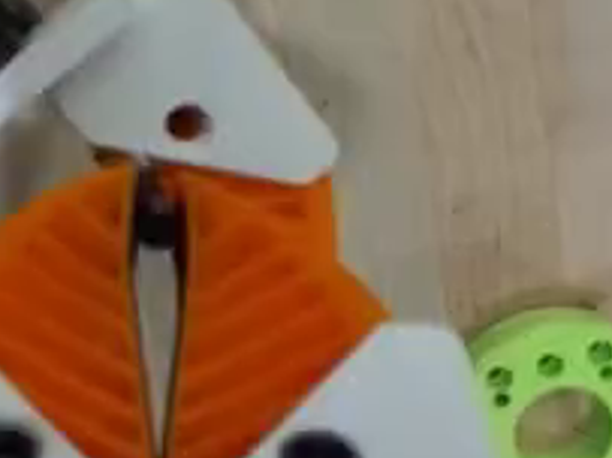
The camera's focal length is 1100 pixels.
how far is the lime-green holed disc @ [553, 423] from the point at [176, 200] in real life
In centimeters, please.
30.7 cm

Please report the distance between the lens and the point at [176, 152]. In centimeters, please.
22.2 cm

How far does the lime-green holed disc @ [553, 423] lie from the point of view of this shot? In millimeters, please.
456 mm

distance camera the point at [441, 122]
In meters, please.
0.415 m

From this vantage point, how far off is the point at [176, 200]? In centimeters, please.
18.3 cm

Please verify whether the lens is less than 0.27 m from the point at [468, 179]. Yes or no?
no

